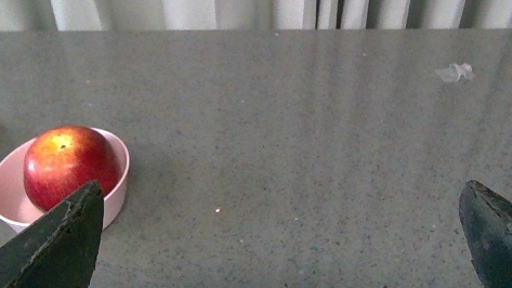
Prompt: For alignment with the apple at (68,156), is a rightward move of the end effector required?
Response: Nope.

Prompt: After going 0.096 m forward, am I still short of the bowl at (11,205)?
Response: Yep.

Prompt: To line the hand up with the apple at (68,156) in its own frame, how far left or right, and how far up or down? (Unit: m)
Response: Left 0.151 m / down 0.146 m.

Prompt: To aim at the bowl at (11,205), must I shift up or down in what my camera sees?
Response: Down.

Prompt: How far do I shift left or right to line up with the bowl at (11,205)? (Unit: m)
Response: Left 0.212 m.

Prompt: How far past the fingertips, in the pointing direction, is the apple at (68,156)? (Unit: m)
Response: ~0.199 m.

